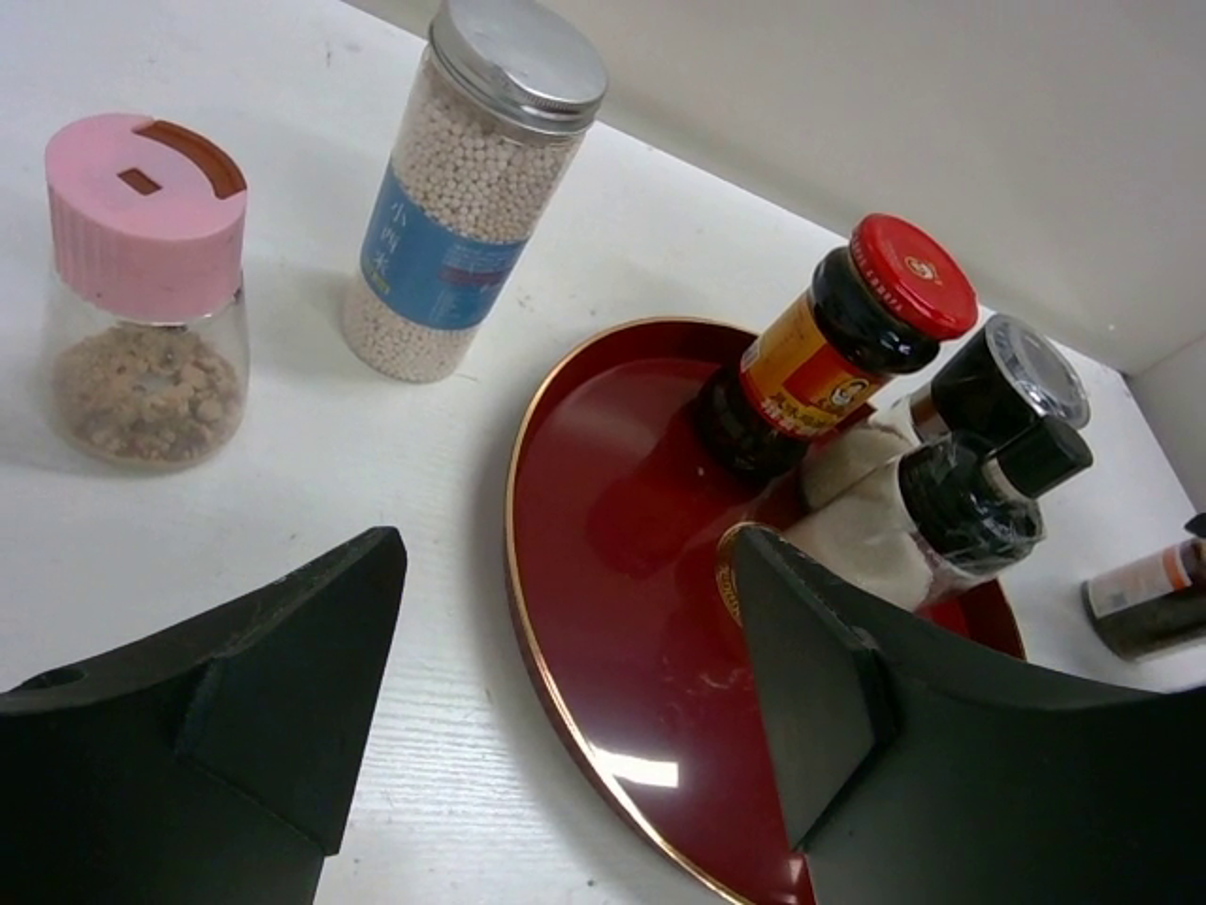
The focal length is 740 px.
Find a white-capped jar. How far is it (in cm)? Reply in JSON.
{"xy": [509, 89], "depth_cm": 22.1}
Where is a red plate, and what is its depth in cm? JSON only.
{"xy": [622, 508], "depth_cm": 34.6}
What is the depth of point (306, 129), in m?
0.383
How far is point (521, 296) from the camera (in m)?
0.393
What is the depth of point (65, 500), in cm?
24.0
